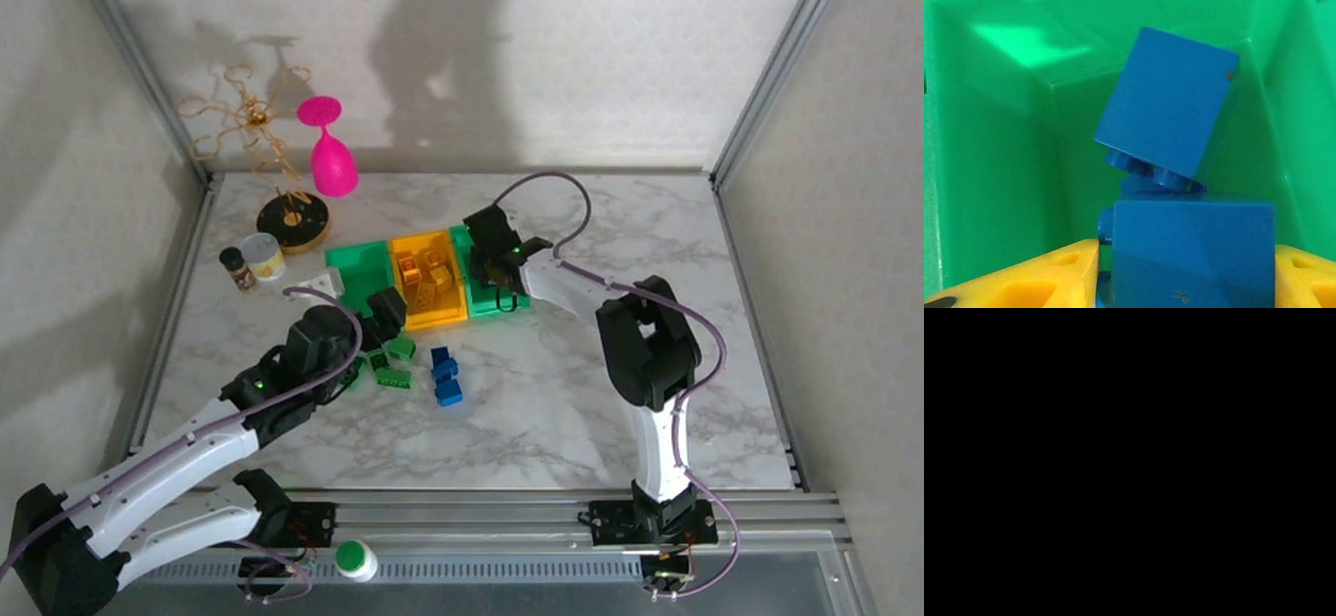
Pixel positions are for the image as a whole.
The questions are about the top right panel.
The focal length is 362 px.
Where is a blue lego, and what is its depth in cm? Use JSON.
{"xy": [1192, 269], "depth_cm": 7.8}
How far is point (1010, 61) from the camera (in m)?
0.139
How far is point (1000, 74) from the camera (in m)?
0.131
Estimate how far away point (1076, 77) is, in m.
0.171
